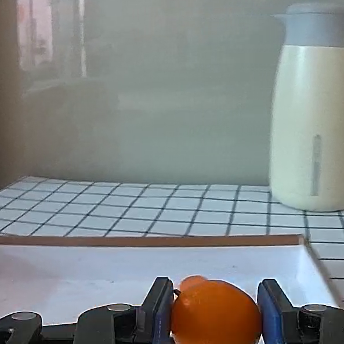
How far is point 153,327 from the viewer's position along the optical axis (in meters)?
0.11

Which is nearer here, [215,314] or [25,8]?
[215,314]

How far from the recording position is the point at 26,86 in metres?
0.73

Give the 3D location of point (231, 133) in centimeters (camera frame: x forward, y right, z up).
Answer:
(67.1, 9.2, 6.1)

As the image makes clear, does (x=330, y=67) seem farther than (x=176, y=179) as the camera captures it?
No

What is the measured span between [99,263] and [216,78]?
1.214 ft

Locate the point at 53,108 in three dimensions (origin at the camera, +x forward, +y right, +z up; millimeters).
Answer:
(732, -207, 111)

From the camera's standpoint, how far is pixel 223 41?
63.9 cm

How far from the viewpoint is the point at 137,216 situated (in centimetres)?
56.9

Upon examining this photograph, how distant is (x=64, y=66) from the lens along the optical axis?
70.9 cm

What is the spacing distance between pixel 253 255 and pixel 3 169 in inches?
22.29

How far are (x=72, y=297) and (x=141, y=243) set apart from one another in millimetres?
81

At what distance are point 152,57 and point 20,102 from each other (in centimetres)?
25.8

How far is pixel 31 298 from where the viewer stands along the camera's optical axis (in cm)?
37.4

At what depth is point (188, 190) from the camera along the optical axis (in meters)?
0.66

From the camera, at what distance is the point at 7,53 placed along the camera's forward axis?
2.388ft

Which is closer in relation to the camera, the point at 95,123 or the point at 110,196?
the point at 110,196

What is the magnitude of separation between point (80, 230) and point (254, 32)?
1.251ft

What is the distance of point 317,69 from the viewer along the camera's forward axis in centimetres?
50.9

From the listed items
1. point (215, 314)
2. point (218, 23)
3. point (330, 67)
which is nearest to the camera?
point (215, 314)

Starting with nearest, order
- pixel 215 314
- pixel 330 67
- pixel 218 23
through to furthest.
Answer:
1. pixel 215 314
2. pixel 330 67
3. pixel 218 23

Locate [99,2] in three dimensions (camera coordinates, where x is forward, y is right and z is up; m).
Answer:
(0.668, -0.123, 0.276)

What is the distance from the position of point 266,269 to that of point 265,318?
10.80 inches
